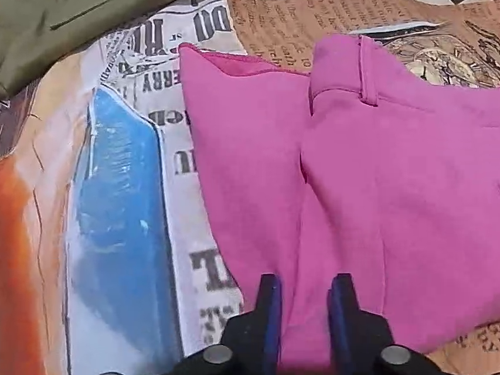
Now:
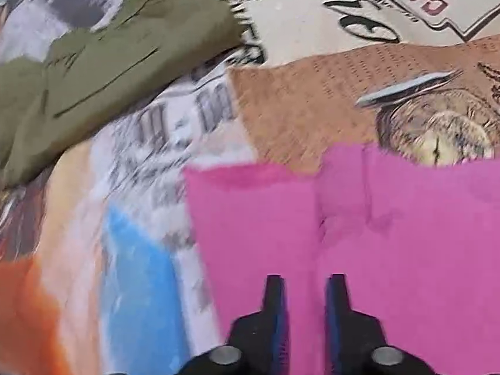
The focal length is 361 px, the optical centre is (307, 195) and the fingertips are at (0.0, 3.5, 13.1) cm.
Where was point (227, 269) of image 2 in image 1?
[214, 138]
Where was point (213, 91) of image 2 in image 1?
[211, 11]
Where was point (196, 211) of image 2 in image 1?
[187, 86]
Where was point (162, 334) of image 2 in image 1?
[135, 197]
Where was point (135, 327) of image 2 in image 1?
[107, 192]
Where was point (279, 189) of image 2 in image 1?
[272, 77]
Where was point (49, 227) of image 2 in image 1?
[30, 128]
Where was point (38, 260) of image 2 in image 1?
[15, 154]
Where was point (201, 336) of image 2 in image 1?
[180, 194]
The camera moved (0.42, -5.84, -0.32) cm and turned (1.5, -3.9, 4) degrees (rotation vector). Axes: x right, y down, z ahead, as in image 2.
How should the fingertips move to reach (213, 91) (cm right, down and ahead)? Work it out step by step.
Same point in image 1: (211, 11)
Lens distortion: too large to triangulate
Depth by eye ≈ 28.9 cm
Right of the camera ≈ -7.9 cm
Down from the camera ≈ -8.8 cm
From the fingertips = (right, down, depth) − fingertips = (-7.9, -8.8, 28.9) − (0.0, 3.5, 13.1) = (-7.9, -12.3, 15.8) cm
Between the fingers? no
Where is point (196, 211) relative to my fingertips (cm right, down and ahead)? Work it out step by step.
Same point in image 1: (187, 86)
Lens distortion: too large to triangulate
Depth by eye ≈ 18.3 cm
Right of the camera ≈ -5.8 cm
Down from the camera ≈ 0.8 cm
From the fingertips = (right, down, depth) − fingertips = (-5.8, 0.8, 18.3) − (0.0, 3.5, 13.1) = (-5.8, -2.7, 5.2) cm
Between the fingers? no
